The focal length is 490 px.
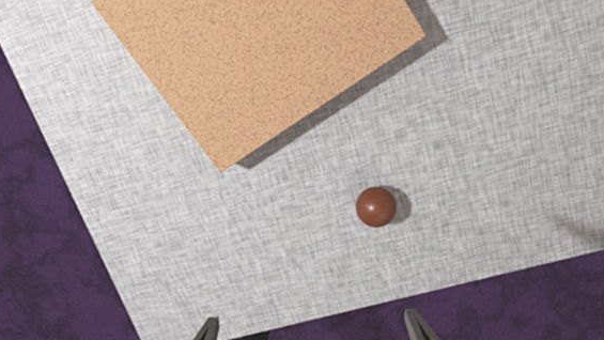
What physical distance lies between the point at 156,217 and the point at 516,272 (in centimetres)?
113.7

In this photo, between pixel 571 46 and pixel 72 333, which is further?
pixel 72 333

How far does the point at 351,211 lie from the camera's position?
1.630 feet

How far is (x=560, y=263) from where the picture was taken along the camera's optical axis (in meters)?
1.329

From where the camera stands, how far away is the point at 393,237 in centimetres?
50.3

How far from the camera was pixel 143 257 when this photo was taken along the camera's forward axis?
0.526 meters

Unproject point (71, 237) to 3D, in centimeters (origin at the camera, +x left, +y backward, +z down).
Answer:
(65.0, -138.5, 19.1)

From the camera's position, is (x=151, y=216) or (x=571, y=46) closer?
(x=571, y=46)

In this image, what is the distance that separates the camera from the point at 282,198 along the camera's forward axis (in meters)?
0.496

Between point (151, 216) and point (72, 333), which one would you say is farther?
point (72, 333)

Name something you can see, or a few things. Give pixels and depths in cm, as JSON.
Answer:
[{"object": "box", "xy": [254, 45], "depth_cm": 41.2}, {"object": "ball", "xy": [376, 206], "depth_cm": 45.3}]

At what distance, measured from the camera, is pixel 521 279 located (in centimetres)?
135.0

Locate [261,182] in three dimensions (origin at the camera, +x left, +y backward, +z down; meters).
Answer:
(0.041, -0.492, 0.012)

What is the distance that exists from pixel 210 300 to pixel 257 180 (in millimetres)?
151

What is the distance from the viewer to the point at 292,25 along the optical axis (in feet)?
1.329

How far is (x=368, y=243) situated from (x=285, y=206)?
0.093 metres

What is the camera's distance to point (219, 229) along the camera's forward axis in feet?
1.676

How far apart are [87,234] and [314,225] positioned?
1.077 metres
